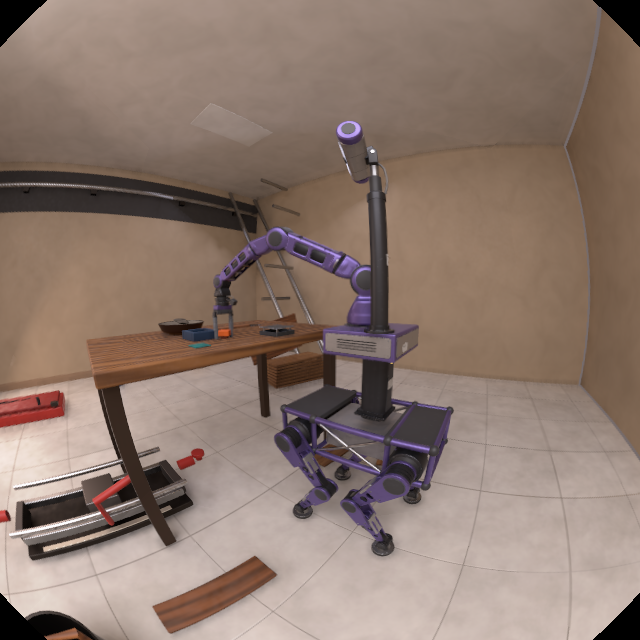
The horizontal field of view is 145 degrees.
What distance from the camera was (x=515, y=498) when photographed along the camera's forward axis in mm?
778

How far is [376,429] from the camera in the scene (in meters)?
0.818

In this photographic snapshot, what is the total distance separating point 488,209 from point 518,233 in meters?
0.471

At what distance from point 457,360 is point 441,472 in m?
1.999

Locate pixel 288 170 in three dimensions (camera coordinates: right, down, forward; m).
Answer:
(-0.496, -2.355, 3.495)

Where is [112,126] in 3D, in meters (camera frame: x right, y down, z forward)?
(-2.306, -2.150, 1.525)

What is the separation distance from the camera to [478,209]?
8.118 ft

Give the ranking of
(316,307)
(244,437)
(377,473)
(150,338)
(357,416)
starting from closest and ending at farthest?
(377,473)
(357,416)
(150,338)
(244,437)
(316,307)

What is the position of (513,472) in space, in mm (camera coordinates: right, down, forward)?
(1122, 884, 973)

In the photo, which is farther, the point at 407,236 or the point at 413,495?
the point at 407,236

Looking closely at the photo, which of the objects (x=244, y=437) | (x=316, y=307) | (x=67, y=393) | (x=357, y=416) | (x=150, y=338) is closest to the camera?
(x=357, y=416)

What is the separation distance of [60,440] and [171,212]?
3.484 m

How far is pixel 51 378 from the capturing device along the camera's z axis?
189.9cm

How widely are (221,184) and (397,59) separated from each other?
3.480 metres

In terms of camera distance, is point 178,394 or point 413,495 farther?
point 178,394

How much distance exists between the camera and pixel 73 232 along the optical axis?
2.073 m

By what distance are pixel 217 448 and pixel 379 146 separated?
371.3 cm

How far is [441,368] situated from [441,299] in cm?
88.0

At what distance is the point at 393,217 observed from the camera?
3157mm

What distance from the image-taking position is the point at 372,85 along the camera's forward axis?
160.5 cm

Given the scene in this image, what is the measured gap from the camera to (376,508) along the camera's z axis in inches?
37.39

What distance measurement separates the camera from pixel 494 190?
2304mm

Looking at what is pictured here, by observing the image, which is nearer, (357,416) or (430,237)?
(357,416)
